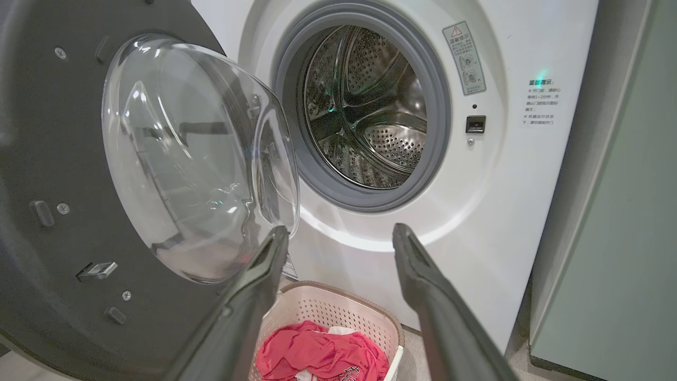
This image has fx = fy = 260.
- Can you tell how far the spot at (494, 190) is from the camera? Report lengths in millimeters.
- It's 342 millimeters away.
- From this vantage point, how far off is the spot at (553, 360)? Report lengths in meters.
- Roughly 0.426 meters from the viewpoint.
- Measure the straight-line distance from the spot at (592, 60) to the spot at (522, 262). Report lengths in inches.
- Best guess: 10.5 inches.
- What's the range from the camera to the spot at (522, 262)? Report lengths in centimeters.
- 36.8 centimeters or so.
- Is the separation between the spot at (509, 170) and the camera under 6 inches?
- No.
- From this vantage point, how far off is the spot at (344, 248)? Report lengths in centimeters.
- 57.4 centimeters.
